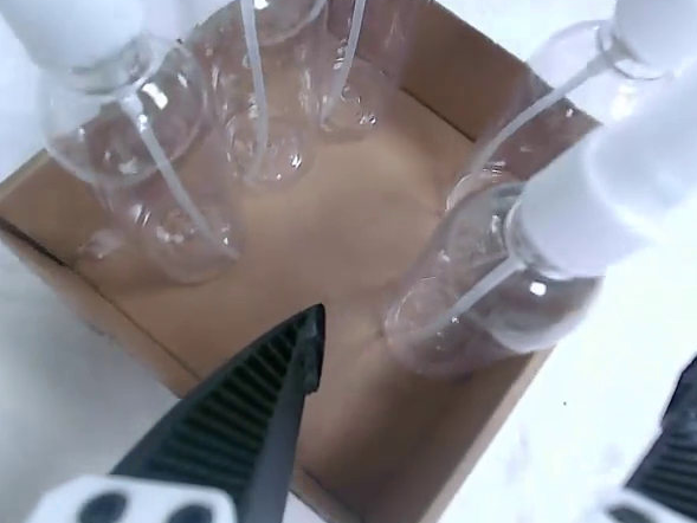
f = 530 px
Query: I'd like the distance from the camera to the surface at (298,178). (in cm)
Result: approximately 22.5 centimeters
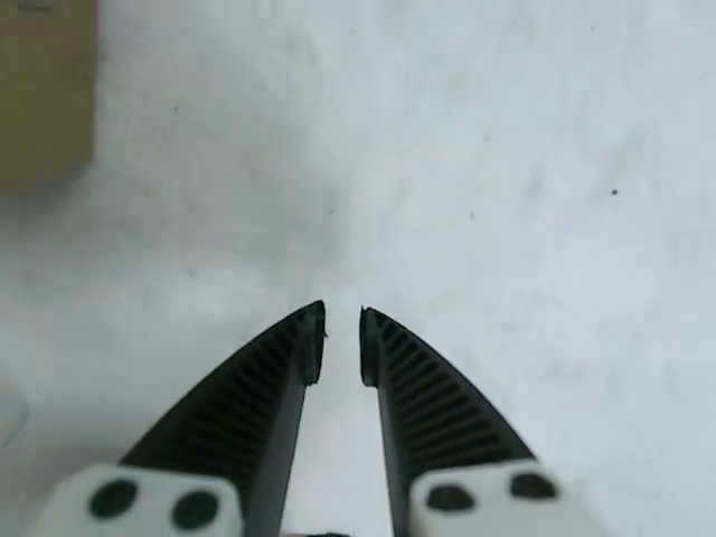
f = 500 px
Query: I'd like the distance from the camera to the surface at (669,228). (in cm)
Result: approximately 13.3 centimeters
